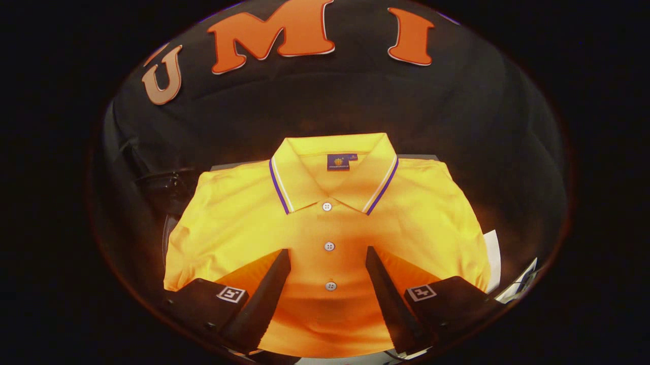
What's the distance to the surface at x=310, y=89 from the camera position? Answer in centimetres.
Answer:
42.1 cm
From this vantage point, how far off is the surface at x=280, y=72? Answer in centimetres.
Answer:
35.2 cm
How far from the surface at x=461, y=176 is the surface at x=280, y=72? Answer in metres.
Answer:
1.099 m
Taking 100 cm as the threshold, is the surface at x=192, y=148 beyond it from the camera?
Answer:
no
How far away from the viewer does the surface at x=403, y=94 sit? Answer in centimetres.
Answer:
42.0 cm
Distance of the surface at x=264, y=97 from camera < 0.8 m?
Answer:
yes
